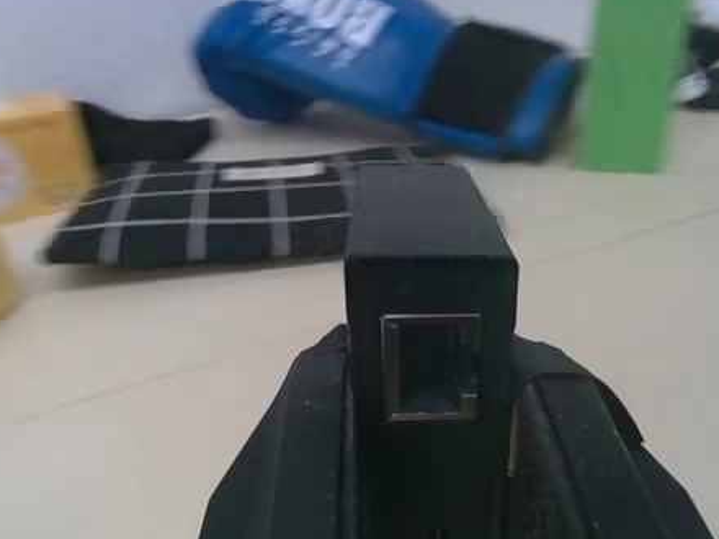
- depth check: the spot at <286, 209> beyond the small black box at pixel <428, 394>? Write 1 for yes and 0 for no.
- 1
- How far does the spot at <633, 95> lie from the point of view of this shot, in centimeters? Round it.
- 38 centimeters
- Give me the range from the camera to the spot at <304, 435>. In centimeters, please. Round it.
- 7 centimeters
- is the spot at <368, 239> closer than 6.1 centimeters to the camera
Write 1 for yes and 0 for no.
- 0
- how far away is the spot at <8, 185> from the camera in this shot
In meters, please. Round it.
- 0.36 meters
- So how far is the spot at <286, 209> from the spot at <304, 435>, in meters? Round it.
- 0.26 meters
